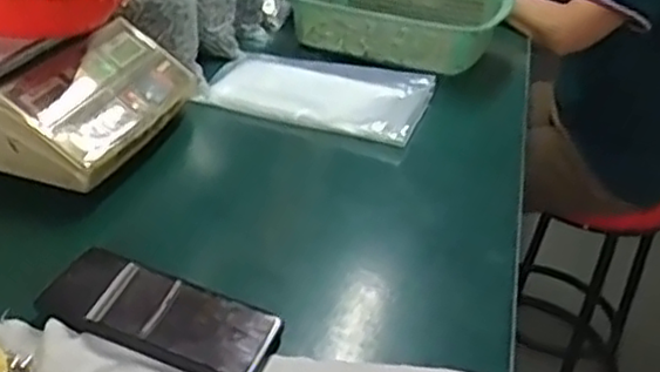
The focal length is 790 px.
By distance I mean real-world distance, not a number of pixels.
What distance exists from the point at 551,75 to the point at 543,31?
0.121 m

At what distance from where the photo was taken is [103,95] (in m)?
0.735

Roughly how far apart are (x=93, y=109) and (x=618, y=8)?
2.696ft

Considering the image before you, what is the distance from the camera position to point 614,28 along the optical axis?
1.238 meters

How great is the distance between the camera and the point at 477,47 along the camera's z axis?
40.93 inches

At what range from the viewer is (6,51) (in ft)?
2.226

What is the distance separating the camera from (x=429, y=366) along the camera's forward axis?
1.803 ft

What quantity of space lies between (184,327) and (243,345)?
0.140 feet

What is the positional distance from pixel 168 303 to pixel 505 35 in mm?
916

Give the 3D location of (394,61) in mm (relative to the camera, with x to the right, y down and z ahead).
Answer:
(86, -169, 1105)

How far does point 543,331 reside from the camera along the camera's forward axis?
1.682 metres

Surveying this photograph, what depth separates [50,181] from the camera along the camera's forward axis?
2.201 ft

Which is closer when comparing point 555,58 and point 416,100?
point 416,100

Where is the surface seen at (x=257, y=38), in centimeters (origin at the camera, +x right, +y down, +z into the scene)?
(-10.5, -21.0, 114.1)

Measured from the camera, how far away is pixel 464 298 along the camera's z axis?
65.6cm

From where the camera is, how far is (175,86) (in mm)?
851

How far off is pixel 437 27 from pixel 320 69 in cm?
15.6

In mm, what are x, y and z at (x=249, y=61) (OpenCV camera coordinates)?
(-108, -164, 1055)

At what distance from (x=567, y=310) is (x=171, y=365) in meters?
1.562

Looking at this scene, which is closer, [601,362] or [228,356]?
[228,356]

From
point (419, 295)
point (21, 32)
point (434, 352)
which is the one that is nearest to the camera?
point (434, 352)

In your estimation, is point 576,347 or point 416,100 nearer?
point 416,100

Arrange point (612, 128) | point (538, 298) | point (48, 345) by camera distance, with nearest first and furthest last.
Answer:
point (48, 345) → point (612, 128) → point (538, 298)
